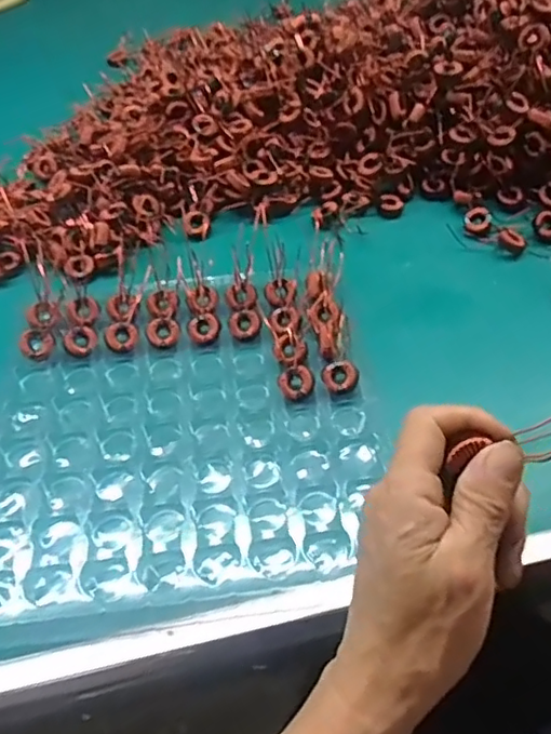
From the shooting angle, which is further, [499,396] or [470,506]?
[499,396]

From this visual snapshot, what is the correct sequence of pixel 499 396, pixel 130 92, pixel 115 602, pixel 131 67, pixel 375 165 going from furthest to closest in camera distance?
pixel 131 67 > pixel 130 92 > pixel 375 165 > pixel 499 396 > pixel 115 602

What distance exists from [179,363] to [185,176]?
0.224m

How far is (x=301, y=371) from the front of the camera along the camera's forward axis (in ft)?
1.598

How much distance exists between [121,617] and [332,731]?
0.159m

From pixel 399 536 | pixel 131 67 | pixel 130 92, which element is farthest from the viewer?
pixel 131 67

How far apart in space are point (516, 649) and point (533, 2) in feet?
1.924

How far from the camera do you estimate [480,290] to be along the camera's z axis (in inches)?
22.58

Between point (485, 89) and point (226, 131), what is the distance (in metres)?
0.254

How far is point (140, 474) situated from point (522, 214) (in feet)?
1.463

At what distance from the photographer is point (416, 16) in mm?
644

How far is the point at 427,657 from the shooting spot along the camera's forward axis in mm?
252

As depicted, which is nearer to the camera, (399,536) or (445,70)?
(399,536)

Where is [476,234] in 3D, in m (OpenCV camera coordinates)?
(0.193, -0.128, 0.606)

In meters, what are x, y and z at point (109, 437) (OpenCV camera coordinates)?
(-0.122, 0.051, 0.468)

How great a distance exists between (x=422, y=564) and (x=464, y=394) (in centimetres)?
31.9

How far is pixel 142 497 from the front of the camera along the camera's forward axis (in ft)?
1.403

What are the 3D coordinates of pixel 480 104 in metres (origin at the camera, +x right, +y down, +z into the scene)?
(0.195, -0.251, 0.599)

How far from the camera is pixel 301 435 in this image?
46.5 centimetres

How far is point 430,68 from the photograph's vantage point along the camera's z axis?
1.977 feet

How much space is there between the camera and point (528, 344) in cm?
54.9

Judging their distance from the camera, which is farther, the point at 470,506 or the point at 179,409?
the point at 179,409

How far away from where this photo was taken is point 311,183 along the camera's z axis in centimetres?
66.1
